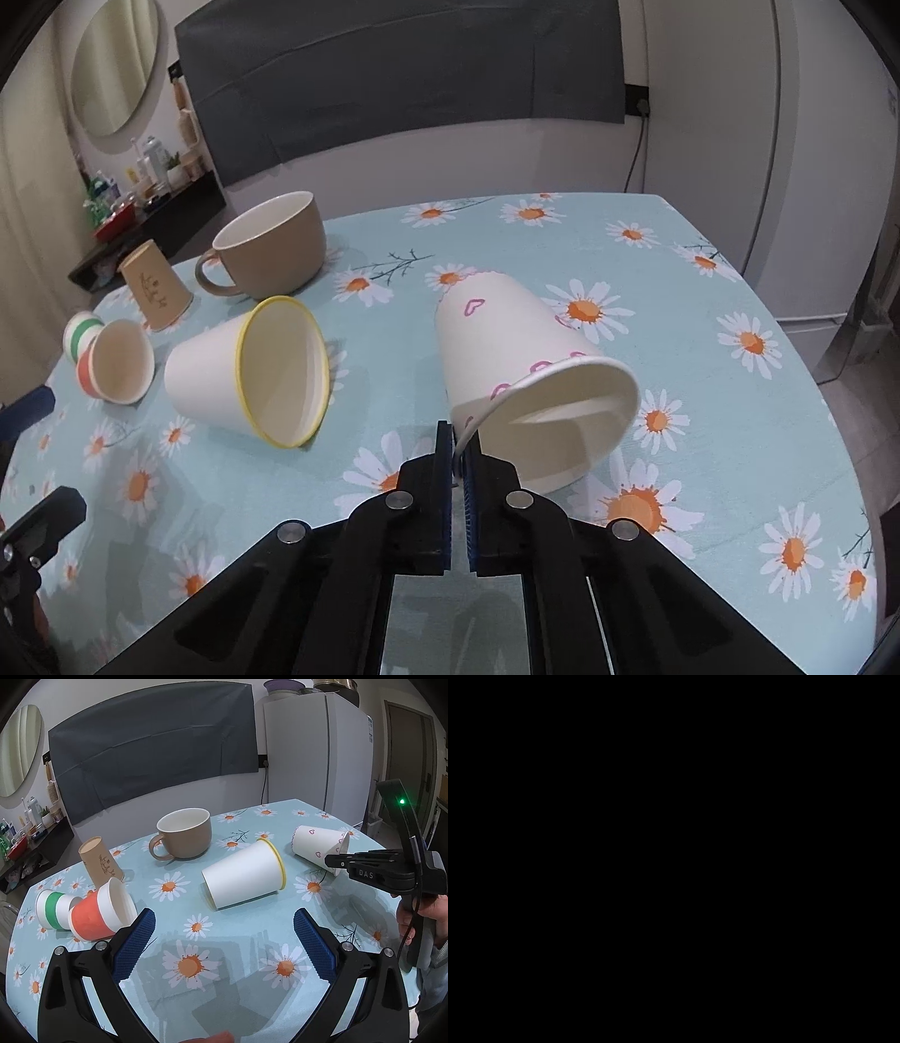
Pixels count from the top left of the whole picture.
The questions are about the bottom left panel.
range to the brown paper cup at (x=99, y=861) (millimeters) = 235
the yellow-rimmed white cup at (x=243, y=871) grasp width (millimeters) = 66
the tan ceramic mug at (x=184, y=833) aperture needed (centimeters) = 9.3
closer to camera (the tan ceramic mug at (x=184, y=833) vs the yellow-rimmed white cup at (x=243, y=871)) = yellow-rimmed white cup
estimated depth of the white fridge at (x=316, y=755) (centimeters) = 59.8
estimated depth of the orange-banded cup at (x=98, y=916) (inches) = 6.1
